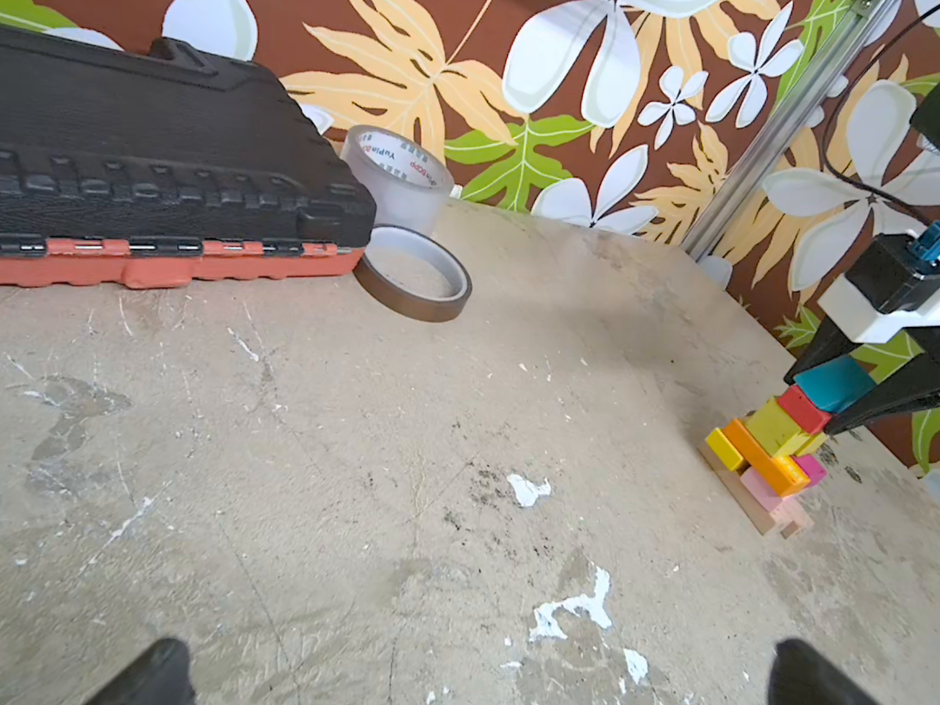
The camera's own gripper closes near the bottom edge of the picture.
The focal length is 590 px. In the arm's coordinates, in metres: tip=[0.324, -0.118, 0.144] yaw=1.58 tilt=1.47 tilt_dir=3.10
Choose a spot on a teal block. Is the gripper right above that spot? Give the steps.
Teal block: at (833, 382)
Spot straight below the gripper: below the image
Offset right in the image ≈ 0.279 m
Offset up in the image ≈ 0.260 m
Image right, in the arm's axes = (cos(yaw), sin(yaw)) = (cos(1.58), sin(1.58)) = (-0.009, 1.000)
Image up, in the arm's axes = (-sin(yaw), cos(yaw)) = (-1.000, -0.009)
Move = offset right × image right + offset up × image up = 0.279 × (-0.009, 1.000) + 0.260 × (-1.000, -0.009) = (-0.263, 0.277) m
Target = tip + move = (0.324, -0.118) + (-0.263, 0.277) = (0.061, 0.159) m
Distance to move = √((-0.263)² + 0.277²) = 0.382 m
Lined up (within 0.02 m)? 0.382 ≥ 0.02, so no
